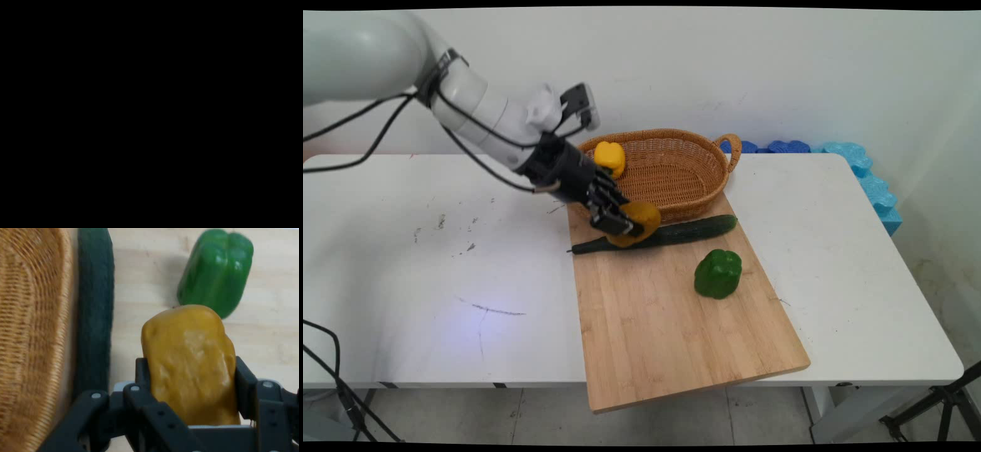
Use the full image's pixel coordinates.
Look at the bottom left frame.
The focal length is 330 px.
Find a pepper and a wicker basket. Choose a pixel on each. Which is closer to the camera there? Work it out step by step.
Pepper: at (216, 271), depth ≈ 30.7 cm
Wicker basket: at (9, 325), depth ≈ 34.3 cm
Depths: 30.7 < 34.3
Closer to the camera: pepper
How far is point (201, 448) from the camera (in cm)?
9.6
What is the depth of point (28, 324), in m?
0.34
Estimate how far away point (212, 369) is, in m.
0.17
